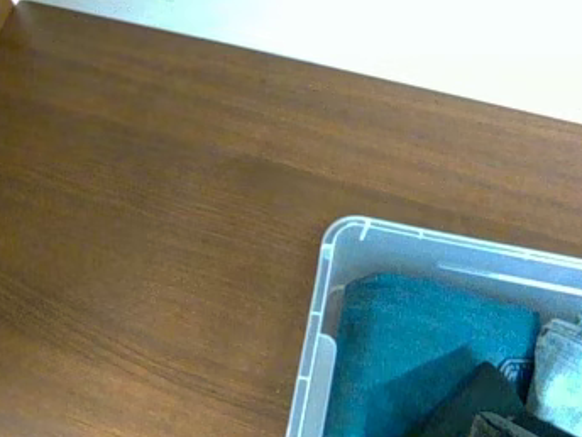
Between the spot at pixel <325, 395> and the spot at pixel <401, 146>, the one lying at greater depth is the spot at pixel <401, 146>.
From where the picture was taken, the spot at pixel <417, 427> is about 44 centimeters away.
The spot at pixel <9, 19> lies at roughly 71 centimeters from the camera.
From where the picture was taken, the spot at pixel <547, 134> is about 67 centimeters away.
Depth-wise, of the spot at pixel <149, 341> and the spot at pixel <439, 375>, the nearer is the spot at pixel <439, 375>.
In the real scene, the spot at pixel <149, 341> and the spot at pixel <547, 134> are separated by 49 centimeters, point to point.
